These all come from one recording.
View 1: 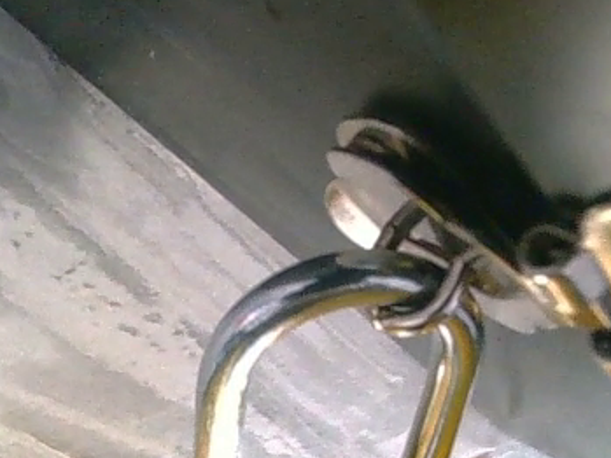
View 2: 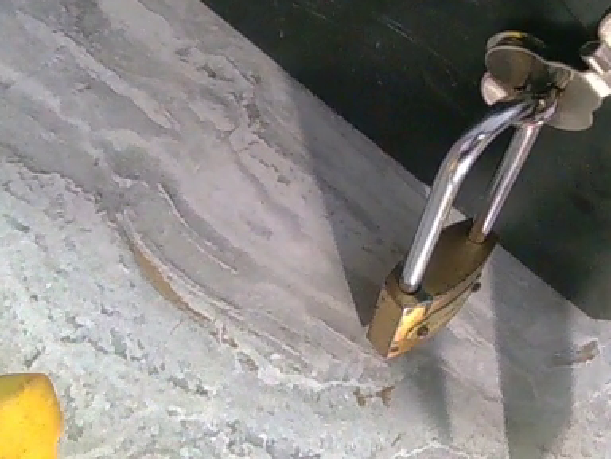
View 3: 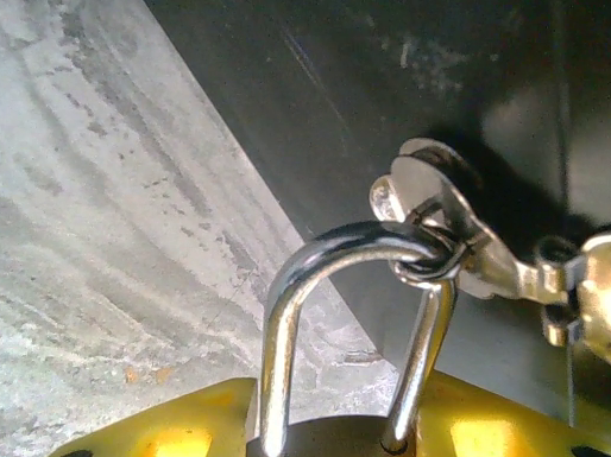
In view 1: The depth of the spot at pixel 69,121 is 9.1 centimeters.
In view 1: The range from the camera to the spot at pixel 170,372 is 10.7 centimeters.
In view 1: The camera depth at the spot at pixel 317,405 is 12.7 centimeters.
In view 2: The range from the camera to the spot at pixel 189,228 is 12.8 centimeters.
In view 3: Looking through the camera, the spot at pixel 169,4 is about 7.4 centimeters away.
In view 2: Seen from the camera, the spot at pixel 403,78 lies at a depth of 12.1 centimeters.
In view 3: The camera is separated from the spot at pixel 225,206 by 10.3 centimeters.
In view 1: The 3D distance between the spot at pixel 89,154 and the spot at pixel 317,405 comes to 6.3 centimeters.
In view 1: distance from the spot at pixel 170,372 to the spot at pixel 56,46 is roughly 5.2 centimeters
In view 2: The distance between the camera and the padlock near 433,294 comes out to 13.0 centimeters.
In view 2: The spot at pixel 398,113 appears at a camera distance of 13.4 centimeters.
